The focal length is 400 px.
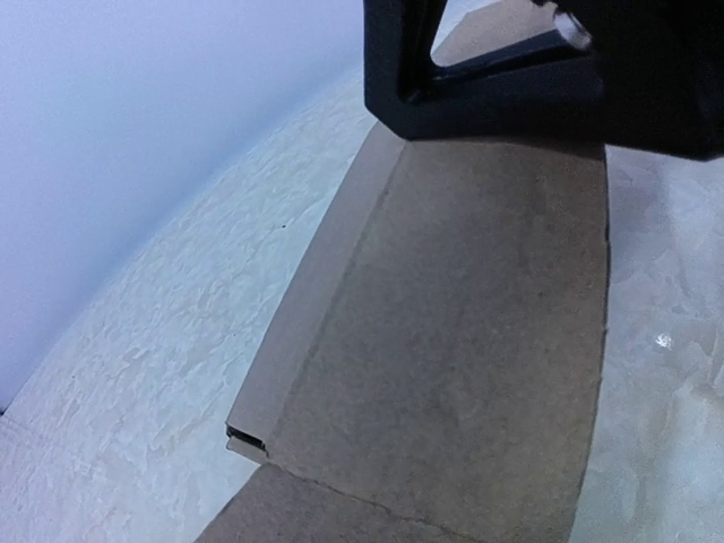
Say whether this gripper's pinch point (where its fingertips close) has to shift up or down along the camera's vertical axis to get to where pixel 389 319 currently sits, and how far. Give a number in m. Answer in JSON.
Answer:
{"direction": "up", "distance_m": 0.041}

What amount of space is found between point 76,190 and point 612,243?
56.4 cm

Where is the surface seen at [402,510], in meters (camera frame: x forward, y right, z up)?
(0.062, 0.007, -0.042)

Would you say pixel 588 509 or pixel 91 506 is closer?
pixel 588 509

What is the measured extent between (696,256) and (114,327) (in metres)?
0.48

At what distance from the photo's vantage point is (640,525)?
0.09 meters

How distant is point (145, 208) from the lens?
48.1 cm

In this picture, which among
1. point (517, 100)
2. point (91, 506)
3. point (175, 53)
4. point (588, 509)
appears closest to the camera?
point (517, 100)

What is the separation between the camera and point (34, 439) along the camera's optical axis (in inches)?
13.02

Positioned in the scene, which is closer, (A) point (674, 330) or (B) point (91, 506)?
(A) point (674, 330)

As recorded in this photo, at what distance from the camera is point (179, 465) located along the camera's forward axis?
205mm

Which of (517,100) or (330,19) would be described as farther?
(330,19)

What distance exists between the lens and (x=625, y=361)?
12.8cm

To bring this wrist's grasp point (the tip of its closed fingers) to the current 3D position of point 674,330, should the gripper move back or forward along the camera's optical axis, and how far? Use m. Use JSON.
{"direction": "forward", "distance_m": 0.028}

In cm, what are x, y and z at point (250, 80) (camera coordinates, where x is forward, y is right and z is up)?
(46.3, -14.5, 24.7)

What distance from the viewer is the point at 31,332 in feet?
1.54

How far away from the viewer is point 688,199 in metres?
0.15

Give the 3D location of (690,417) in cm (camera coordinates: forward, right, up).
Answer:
(10.1, 11.5, -5.1)

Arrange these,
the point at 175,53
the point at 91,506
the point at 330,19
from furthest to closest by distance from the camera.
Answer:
the point at 330,19
the point at 175,53
the point at 91,506

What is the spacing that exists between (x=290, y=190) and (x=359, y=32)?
11.93 inches

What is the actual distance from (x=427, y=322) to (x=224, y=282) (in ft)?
0.83

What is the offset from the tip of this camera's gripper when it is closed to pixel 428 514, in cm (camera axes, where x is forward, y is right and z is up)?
(-3.3, 1.0, 0.8)

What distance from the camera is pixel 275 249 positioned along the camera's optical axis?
0.965ft

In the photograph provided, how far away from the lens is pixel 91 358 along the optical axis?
0.36 metres

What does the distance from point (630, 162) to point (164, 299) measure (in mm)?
379

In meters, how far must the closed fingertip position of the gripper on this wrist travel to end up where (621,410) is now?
0.10

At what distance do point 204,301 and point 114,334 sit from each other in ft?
0.49
